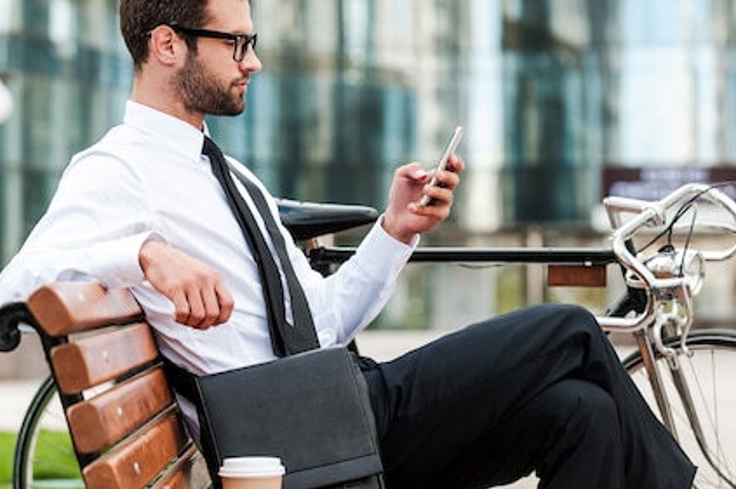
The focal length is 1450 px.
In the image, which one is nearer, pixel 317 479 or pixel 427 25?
pixel 317 479

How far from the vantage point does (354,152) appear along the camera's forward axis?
36.0 metres

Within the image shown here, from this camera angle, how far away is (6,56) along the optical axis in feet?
90.1

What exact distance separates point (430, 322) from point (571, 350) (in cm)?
3302

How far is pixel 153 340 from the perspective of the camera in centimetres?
298

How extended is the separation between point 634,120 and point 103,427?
34.0 m

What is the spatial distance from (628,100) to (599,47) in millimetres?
1508

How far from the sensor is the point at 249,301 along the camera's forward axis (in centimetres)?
308

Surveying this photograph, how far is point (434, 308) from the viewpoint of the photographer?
35.6 meters

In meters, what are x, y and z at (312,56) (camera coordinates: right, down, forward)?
(-1.38, -4.68, 36.13)

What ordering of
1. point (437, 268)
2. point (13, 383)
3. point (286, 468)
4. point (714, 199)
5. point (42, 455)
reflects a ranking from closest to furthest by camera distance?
point (286, 468), point (714, 199), point (42, 455), point (13, 383), point (437, 268)

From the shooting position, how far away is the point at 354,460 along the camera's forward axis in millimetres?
2721

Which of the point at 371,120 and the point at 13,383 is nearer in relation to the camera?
the point at 13,383

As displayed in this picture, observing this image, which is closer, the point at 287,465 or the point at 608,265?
the point at 287,465

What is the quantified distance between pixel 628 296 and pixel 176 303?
1517 mm

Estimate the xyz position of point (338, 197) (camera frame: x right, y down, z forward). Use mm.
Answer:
(-729, -1160, 35773)

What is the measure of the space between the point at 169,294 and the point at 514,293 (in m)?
32.4

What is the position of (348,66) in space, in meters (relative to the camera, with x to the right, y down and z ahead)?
(-0.48, -4.43, 36.20)

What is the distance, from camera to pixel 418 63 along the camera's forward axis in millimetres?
36565

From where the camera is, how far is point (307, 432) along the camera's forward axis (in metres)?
2.71

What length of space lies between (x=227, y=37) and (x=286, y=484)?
992mm

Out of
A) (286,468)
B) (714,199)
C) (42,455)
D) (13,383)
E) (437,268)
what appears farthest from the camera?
(437,268)

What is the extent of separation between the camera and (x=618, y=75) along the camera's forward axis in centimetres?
3547
